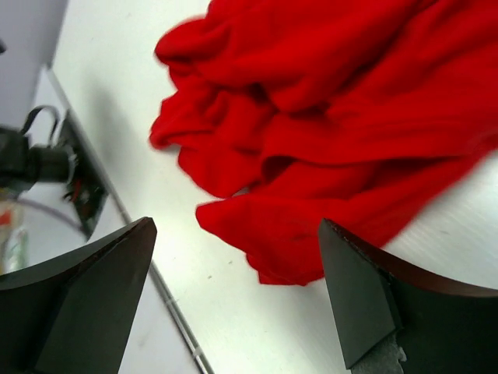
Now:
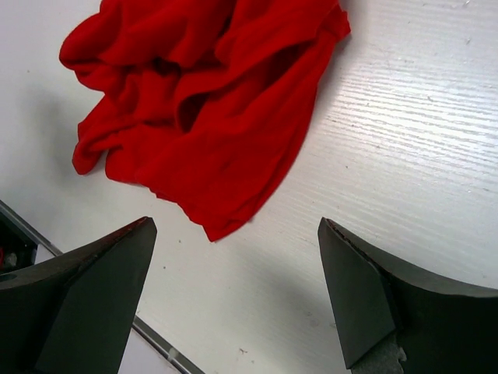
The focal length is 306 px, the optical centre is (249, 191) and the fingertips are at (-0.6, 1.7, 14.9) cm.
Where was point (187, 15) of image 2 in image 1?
[307, 69]
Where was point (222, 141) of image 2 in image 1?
[302, 220]
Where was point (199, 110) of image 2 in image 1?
[288, 165]
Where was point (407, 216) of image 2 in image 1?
out of view
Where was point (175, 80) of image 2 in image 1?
[270, 114]
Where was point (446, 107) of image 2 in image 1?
out of view
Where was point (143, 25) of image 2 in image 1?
[251, 60]
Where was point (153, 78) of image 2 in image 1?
[247, 104]
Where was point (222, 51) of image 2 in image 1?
[335, 115]
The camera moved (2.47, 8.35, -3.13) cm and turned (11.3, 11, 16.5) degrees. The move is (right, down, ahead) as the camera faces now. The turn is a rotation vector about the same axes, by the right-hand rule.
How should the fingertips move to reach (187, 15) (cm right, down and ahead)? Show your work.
In image 1: (307, 69)
Lens distortion: small
With the camera's turn undone = (307, 69) rotated by (-11.3, -11, -16.5) degrees = (220, 132)
Parallax in y = 132 - 15 = 117 px
Pixels from centre = 132 - 191 = -59 px
Depth = (focal length * move down - pixels from centre * move ahead) / parallax = (306 * 8.35 - (-59) * (-3.13)) / 117 = (2555.1 - 184.67) / 117 = 2370.43 / 117 = 20.3 cm
Right of the camera = (x - centre x) * depth / focal length = (187 - 249) * 20.3 / 306 = -4.1 cm
Down from the camera = (y - centre y) * depth / focal length = (15 - 191) * 20.3 / 306 = -11.7 cm
Offset = (right, down, depth) - fingertips = (-4.1, -11.7, 20.3) - (-0.6, 1.7, 14.9) = (-3.5, -13.4, 5.4) cm
Would closing now pinch that exact spot? no
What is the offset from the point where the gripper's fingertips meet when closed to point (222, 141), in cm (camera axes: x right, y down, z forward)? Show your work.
In image 1: (302, 220)
Lens distortion: small
With the camera's turn undone = (302, 220) rotated by (-11.3, -11, -16.5) degrees = (259, 273)
Parallax in y = 273 - 141 = 132 px
Pixels from centre = 273 - 191 = 82 px
Depth = (focal length * move down - pixels from centre * move ahead) / parallax = (306 * 8.35 - 82 * (-3.13)) / 132 = (2555.1 - (-256.66)) / 132 = 2811.76 / 132 = 21.3 cm
Right of the camera = (x - centre x) * depth / focal length = (222 - 249) * 21.3 / 306 = -1.9 cm
Down from the camera = (y - centre y) * depth / focal length = (141 - 191) * 21.3 / 306 = -3.5 cm
Offset = (right, down, depth) - fingertips = (-1.9, -3.5, 21.3) - (-0.6, 1.7, 14.9) = (-1.3, -5.2, 6.4) cm
Would closing now pinch that exact spot? no
